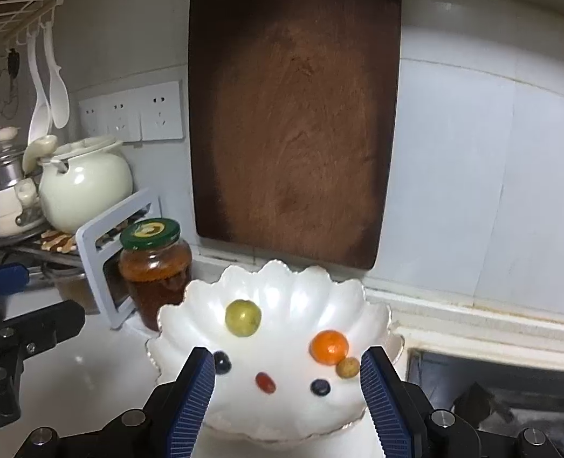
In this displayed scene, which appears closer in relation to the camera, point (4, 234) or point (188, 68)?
point (188, 68)

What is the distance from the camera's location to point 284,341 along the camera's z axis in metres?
0.416

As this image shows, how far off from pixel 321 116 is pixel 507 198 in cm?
24.8

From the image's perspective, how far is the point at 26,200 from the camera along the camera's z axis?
1.100 feet

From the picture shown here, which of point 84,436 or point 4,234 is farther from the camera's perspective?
point 4,234

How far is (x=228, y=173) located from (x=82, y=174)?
0.694 feet

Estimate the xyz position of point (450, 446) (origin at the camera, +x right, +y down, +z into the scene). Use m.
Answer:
(0.039, 0.049, 0.057)

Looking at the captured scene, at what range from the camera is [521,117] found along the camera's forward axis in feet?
0.974

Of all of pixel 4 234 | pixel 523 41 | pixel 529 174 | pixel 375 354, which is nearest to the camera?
pixel 375 354

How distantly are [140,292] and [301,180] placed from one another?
0.248 metres

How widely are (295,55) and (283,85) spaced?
0.039 m

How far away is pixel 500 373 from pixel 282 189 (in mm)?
377

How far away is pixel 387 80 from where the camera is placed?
0.320 m

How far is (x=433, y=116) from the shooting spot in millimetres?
342

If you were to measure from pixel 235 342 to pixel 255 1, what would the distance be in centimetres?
43.2

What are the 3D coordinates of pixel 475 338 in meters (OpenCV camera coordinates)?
(0.285, 0.154, 0.408)

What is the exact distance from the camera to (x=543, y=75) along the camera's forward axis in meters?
0.264

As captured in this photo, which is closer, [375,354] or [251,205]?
[375,354]

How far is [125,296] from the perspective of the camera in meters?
0.455

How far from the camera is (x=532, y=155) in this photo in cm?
30.8

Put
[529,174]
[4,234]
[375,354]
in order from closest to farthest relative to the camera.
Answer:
[375,354], [529,174], [4,234]

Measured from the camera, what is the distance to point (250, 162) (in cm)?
41.9

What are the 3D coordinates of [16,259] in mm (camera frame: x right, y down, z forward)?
(-557, 47, 534)
